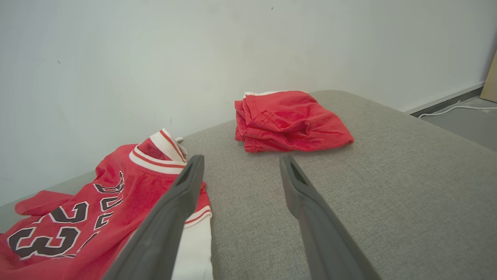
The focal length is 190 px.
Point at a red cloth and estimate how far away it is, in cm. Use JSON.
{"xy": [285, 123], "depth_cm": 25.7}
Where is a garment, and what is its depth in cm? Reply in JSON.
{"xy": [63, 244], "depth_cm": 21.2}
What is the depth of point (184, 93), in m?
0.53
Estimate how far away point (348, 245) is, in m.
0.06
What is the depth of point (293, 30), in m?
0.51
